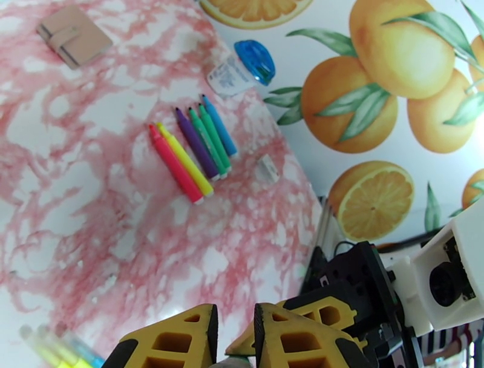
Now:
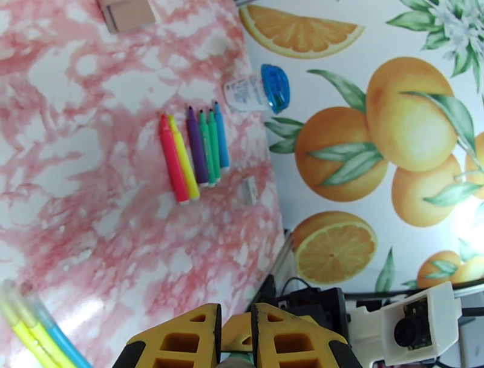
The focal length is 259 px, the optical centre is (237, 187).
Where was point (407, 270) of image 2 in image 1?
[450, 201]
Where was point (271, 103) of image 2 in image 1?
[257, 77]
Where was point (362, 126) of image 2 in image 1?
[358, 70]
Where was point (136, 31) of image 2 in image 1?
[98, 58]
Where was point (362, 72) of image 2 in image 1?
[339, 18]
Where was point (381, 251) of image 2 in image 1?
[419, 189]
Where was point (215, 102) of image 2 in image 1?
[202, 95]
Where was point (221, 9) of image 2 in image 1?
[179, 9]
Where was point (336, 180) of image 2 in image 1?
[352, 132]
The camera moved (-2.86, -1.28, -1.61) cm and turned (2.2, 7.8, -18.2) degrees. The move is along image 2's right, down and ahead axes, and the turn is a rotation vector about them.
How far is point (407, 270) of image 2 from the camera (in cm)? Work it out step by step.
In image 1: (450, 201)
Lens distortion: too large to triangulate
Estimated depth ≈ 65.6 cm
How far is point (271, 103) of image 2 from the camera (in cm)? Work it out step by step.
In image 1: (257, 77)
Lens distortion: too large to triangulate
Estimated depth ≈ 44.2 cm
